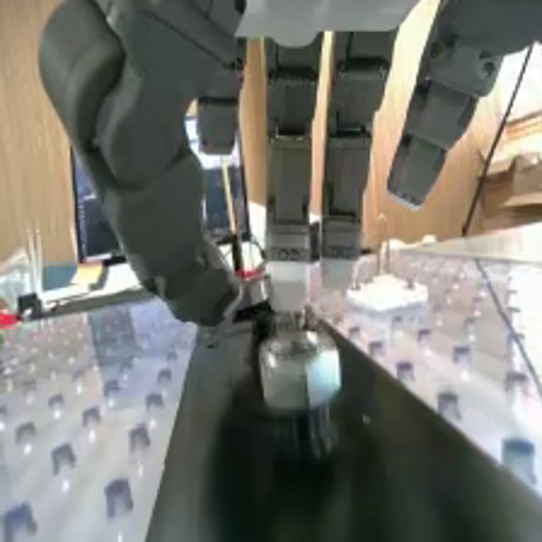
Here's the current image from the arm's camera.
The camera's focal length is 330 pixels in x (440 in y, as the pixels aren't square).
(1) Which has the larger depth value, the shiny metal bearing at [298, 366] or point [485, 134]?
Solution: I'd go with point [485, 134].
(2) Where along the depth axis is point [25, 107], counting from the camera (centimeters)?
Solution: Looks like 240.8 centimeters.
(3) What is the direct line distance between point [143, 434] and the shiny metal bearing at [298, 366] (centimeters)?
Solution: 6.9 centimeters
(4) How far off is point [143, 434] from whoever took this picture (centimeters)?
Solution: 11.3 centimeters from the camera.
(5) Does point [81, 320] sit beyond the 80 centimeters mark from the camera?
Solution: nope
